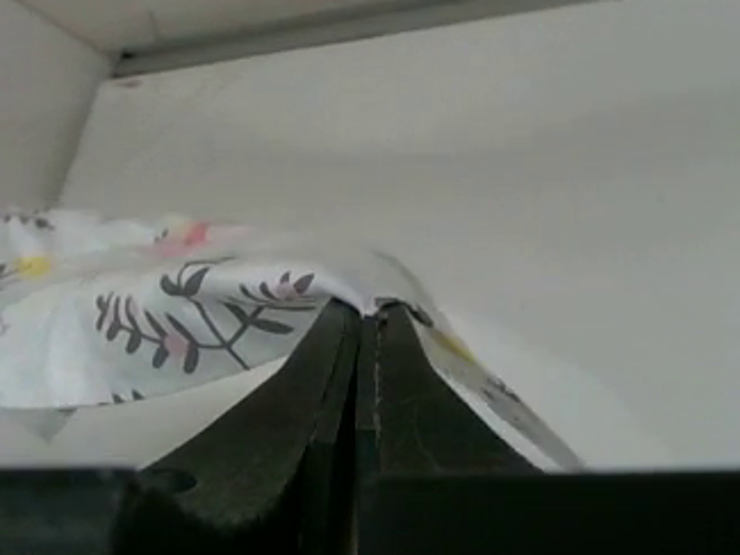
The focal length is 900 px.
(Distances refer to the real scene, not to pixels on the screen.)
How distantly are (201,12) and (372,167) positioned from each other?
273mm

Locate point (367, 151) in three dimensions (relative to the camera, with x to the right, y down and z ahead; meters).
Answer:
(-0.002, -0.102, 0.721)

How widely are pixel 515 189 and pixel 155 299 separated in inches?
18.55

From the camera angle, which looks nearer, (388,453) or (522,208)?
(388,453)

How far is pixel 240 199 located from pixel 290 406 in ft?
2.303

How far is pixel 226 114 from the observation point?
83.4cm

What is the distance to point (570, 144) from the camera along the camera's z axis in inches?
24.26

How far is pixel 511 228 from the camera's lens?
622 millimetres

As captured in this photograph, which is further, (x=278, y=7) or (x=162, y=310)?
(x=278, y=7)

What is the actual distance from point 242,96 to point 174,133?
0.281ft

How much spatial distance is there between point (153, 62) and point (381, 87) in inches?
12.29

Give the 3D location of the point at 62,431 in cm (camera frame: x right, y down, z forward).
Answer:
(-27.3, 13.5, 82.2)

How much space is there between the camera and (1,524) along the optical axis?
3.4cm

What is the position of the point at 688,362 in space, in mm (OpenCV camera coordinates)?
(186, 50, 525)

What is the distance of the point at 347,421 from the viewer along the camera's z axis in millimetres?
95

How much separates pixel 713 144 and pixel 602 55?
113 millimetres

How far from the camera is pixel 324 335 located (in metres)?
0.122

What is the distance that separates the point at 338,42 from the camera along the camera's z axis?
78.4 cm

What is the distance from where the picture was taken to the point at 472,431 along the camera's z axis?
0.089 metres

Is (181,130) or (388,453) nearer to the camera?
(388,453)

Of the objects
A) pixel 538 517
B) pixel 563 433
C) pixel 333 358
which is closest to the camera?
pixel 538 517

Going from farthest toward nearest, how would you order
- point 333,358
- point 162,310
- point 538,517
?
1. point 162,310
2. point 333,358
3. point 538,517

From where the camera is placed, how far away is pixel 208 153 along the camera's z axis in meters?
0.831
